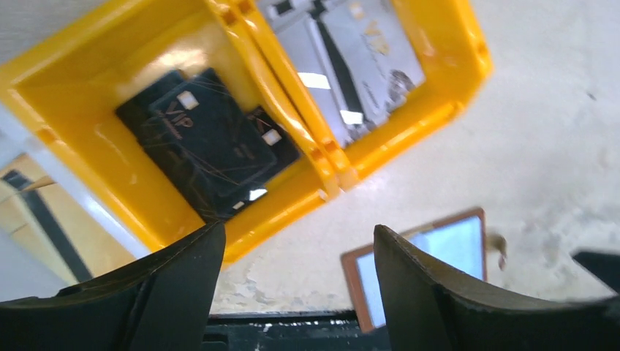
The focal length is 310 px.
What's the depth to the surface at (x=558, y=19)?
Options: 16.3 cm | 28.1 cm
28.1 cm
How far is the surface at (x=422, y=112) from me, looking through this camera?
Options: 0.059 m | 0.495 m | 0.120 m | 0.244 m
0.244 m
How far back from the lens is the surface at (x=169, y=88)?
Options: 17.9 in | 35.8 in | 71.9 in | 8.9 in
8.9 in
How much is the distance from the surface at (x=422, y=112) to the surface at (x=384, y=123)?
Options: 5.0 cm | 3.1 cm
3.1 cm
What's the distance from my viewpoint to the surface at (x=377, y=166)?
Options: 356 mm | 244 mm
244 mm
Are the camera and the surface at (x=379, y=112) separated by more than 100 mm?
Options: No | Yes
Yes
